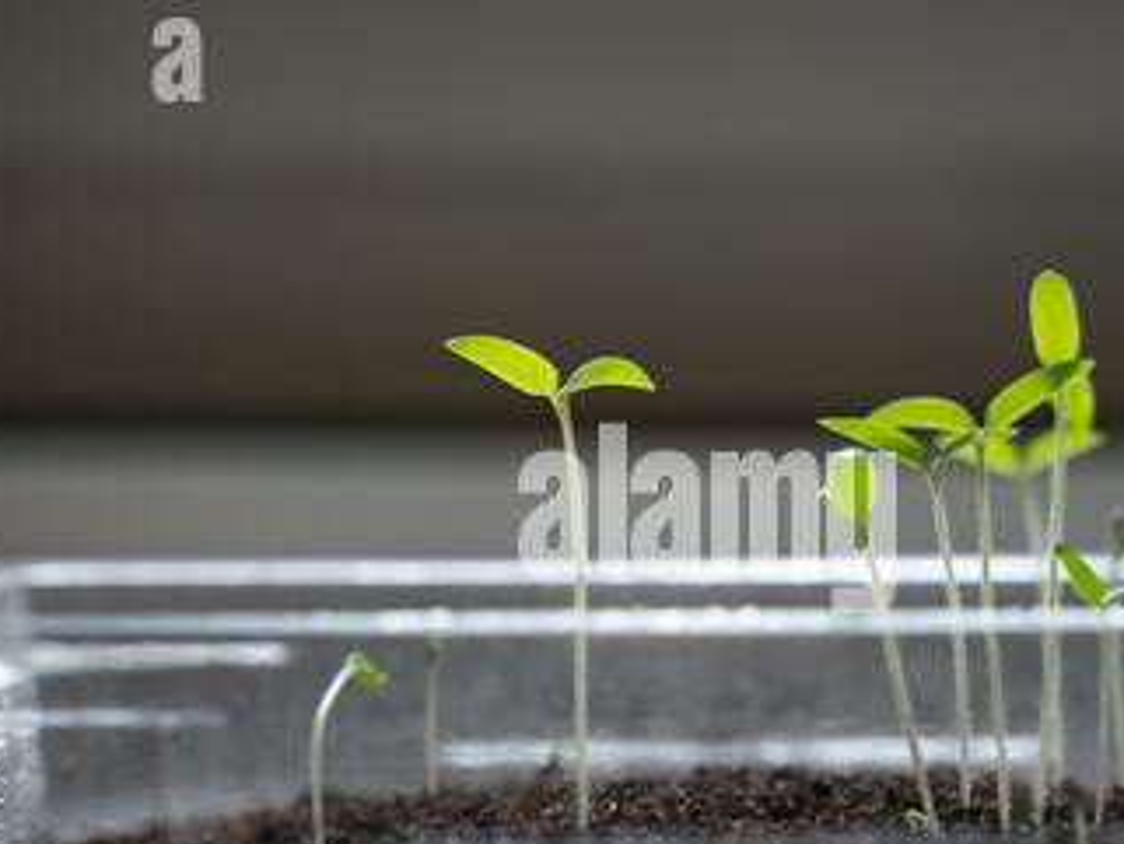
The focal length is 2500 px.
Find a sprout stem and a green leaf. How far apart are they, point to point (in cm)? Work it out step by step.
Sprout stem: pixel (579, 607), depth ≈ 28.1 cm
Green leaf: pixel (509, 362), depth ≈ 27.2 cm
Gap across the image ≈ 2.8 cm
Depth gap = 28.1 - 27.2 = 0.9 cm
Straight-line distance = √(gap across the image² + depth gap²) = √(2.8² + 0.9²) = 2.9 cm
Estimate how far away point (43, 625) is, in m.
0.30
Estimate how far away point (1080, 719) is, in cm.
30.5
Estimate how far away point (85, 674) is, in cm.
29.7
